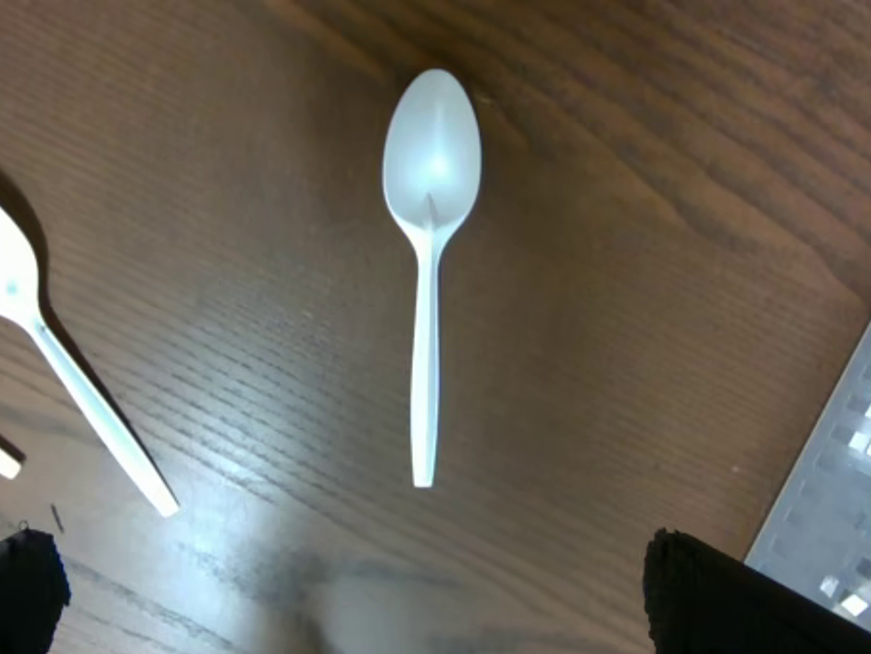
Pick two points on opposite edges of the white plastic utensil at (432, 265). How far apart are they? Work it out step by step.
Physical size ≈ 16.8 cm
Edges: (432, 70), (432, 482)
Size in pixels = 482 - 70 = 412 px
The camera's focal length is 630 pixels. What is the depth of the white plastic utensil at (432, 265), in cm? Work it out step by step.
Depth = focal length * physical size / size in pixels = 630 * 16.8 / 412 = 25.7 cm
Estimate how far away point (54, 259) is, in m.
0.26
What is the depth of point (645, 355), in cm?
26.5
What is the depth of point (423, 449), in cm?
27.0
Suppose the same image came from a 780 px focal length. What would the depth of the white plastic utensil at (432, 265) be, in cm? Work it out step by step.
Depth = focal length * physical size / size in pixels = 780 * 16.8 / 412 = 31.8 cm
